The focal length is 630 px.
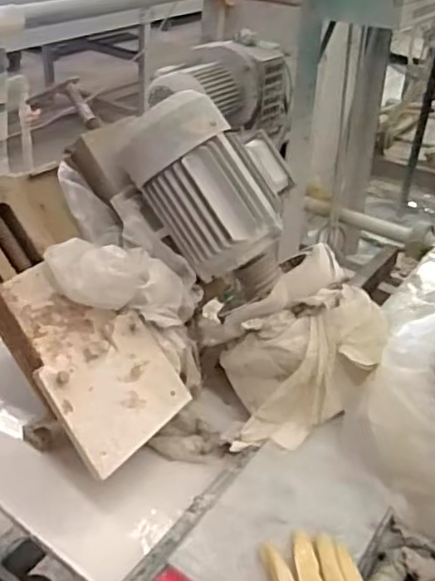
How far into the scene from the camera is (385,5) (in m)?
1.101

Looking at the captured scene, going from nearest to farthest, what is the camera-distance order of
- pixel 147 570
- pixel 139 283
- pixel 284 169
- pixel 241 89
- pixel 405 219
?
pixel 147 570, pixel 139 283, pixel 284 169, pixel 241 89, pixel 405 219

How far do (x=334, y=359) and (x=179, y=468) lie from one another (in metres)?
0.239

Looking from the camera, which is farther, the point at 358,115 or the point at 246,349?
the point at 358,115

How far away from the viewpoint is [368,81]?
159.9 cm

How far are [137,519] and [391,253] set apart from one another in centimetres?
113.4

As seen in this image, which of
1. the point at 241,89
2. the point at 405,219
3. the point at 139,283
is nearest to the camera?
the point at 139,283

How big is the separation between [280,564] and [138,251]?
399mm

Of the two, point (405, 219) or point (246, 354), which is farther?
point (405, 219)

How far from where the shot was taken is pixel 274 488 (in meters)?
0.732

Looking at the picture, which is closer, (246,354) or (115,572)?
(115,572)

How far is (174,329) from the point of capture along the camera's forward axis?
2.767ft

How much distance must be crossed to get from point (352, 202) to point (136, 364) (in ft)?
3.949

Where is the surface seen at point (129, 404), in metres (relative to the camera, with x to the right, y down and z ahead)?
(-0.106, 0.134, 0.777)

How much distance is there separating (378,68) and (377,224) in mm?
403

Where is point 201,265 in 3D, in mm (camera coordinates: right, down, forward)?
(-22, -35, 847)

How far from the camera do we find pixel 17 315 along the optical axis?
0.739 metres

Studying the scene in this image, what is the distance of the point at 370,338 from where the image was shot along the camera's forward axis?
0.871 metres

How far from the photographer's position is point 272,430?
0.810 meters

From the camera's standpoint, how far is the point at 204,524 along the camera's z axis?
27.85 inches

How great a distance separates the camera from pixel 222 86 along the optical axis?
151.9 centimetres

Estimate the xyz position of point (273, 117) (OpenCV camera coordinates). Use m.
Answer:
(0.154, -0.473, 1.679)

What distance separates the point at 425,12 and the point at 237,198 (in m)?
0.682
